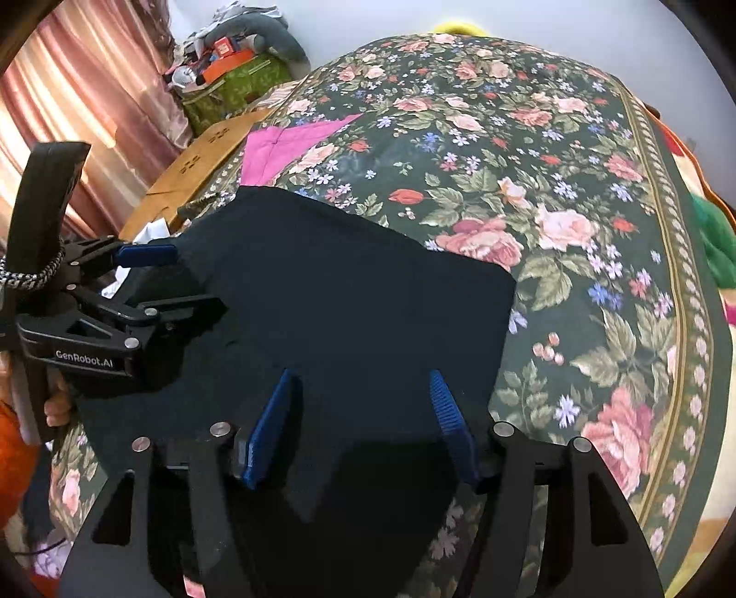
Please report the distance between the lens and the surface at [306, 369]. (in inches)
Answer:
5.1
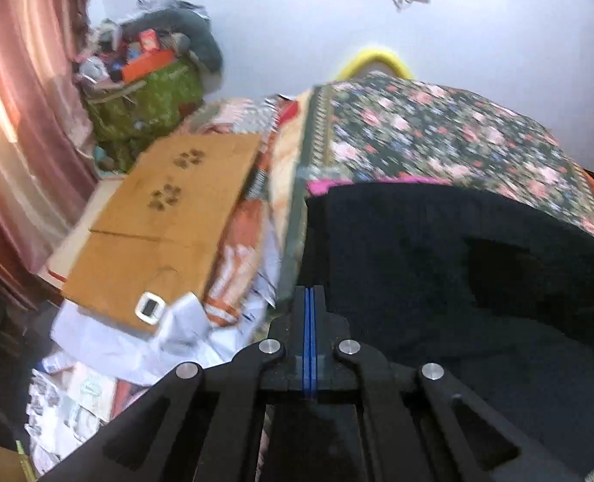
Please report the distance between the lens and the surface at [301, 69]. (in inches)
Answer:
47.7
